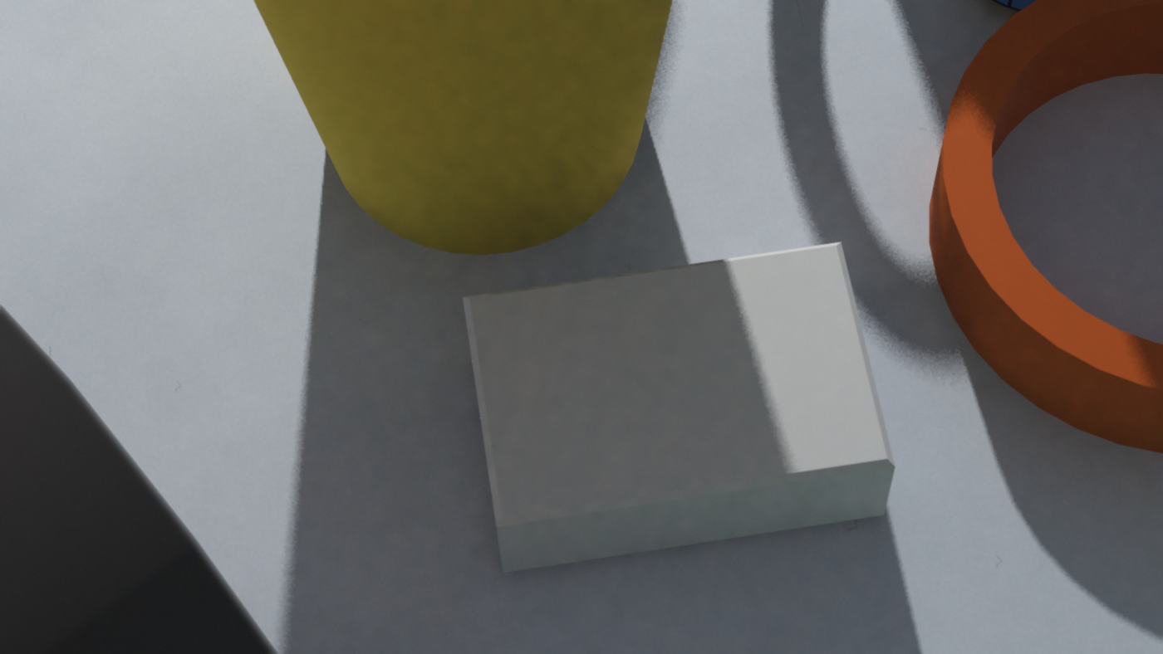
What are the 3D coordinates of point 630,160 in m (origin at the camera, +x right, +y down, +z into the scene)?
(0.010, -0.033, 0.447)

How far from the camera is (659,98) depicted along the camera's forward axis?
459 millimetres

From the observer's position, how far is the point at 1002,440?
0.42 meters

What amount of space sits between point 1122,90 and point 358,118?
16.0cm

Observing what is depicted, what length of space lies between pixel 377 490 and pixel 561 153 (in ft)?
0.23

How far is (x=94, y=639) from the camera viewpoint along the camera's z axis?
7.93 inches

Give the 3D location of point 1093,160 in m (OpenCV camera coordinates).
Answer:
(0.101, -0.033, 0.450)

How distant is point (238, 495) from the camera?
420 mm

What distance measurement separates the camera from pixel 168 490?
1.381 feet

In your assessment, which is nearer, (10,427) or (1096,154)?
(10,427)

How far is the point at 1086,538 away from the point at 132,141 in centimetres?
20.2

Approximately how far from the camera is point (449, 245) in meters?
0.44

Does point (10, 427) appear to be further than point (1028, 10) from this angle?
No

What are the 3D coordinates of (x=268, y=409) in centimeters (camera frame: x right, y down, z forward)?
(-5.9, 1.6, 42.8)

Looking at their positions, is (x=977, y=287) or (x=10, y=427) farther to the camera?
(x=977, y=287)

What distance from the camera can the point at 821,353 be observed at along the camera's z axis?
405 millimetres

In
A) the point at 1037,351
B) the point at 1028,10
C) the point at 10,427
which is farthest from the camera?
the point at 1028,10

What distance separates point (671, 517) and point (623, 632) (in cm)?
2.3

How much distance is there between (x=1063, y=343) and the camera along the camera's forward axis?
40.4cm

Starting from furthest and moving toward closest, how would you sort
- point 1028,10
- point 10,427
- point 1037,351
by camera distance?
point 1028,10
point 1037,351
point 10,427

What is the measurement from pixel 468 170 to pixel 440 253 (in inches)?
1.57

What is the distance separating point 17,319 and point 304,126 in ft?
0.22

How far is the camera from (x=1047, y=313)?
0.41 m
